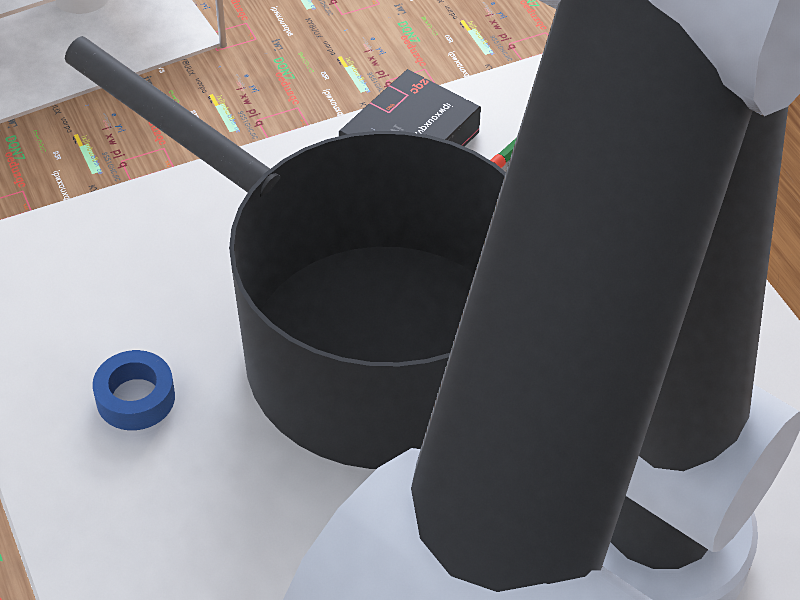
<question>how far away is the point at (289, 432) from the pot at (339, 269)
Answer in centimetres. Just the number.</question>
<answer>14.8</answer>
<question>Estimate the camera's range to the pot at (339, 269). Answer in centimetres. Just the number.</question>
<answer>111.5</answer>
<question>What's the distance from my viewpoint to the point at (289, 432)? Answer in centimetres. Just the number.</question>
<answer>101.9</answer>
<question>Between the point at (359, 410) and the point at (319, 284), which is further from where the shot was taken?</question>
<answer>point at (319, 284)</answer>
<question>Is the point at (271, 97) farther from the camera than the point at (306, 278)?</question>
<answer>Yes.</answer>
